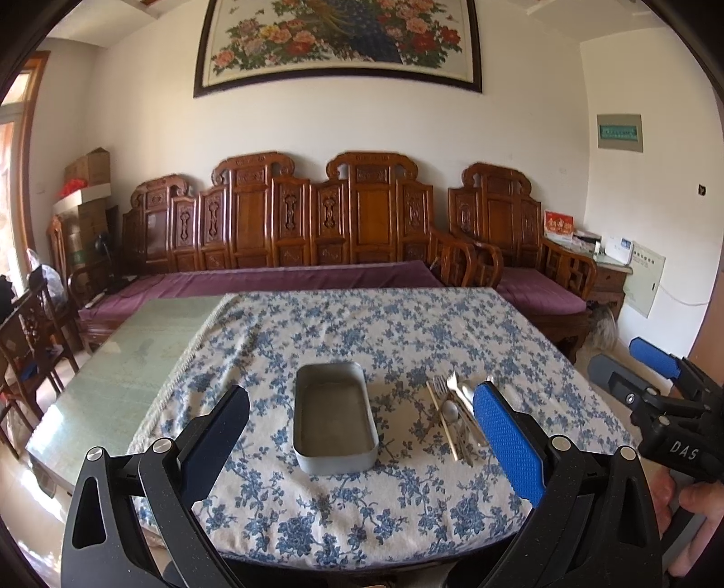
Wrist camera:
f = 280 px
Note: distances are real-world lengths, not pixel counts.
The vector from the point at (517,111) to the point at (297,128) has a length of 144.7cm.
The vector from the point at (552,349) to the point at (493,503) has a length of 49.8cm.
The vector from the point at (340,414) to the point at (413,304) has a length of 48.9cm.
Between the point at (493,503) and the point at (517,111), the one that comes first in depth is the point at (493,503).
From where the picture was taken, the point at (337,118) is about 132.8cm away.
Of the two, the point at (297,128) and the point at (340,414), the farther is the point at (297,128).
